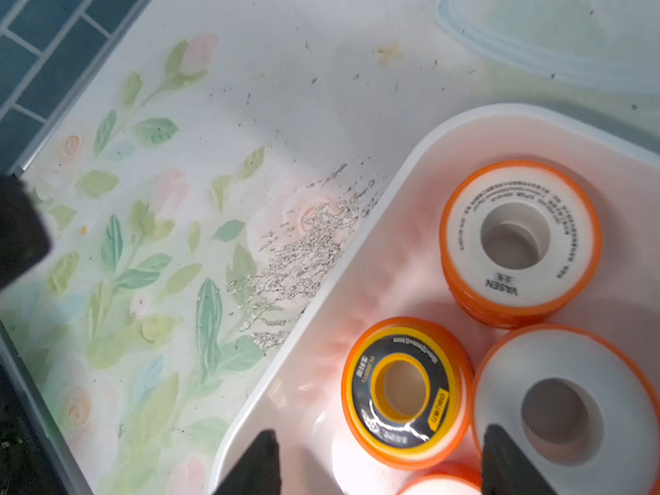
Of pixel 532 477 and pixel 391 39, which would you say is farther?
pixel 391 39

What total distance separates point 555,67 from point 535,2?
0.054 m

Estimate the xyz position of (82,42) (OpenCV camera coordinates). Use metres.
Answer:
(-0.298, -0.234, 0.473)

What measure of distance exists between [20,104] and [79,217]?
210 mm

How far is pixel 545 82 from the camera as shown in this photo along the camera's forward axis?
8.86 inches

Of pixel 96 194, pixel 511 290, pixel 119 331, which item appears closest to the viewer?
pixel 511 290

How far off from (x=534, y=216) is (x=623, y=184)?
1.56 inches

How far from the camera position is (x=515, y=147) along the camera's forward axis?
0.173m

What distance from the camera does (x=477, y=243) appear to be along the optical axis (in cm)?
16.8

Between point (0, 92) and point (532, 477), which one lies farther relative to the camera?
point (0, 92)

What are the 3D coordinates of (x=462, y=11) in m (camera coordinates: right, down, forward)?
(0.102, -0.167, 0.261)

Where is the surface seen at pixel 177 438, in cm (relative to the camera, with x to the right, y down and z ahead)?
(-10.4, 12.4, 27.4)

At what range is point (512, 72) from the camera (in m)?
0.235

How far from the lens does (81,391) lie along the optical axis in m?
0.320

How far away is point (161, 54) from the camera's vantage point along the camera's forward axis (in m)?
0.387

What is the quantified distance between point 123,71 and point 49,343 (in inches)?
10.15

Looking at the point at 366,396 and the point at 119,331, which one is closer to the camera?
the point at 366,396

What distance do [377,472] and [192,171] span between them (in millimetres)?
260

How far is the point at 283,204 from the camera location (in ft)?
0.932

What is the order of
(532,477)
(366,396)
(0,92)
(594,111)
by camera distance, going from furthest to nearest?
(0,92), (594,111), (366,396), (532,477)

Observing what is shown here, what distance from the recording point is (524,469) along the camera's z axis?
0.240 feet

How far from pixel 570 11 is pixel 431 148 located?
16.3 cm

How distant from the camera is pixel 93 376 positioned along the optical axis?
0.318 metres
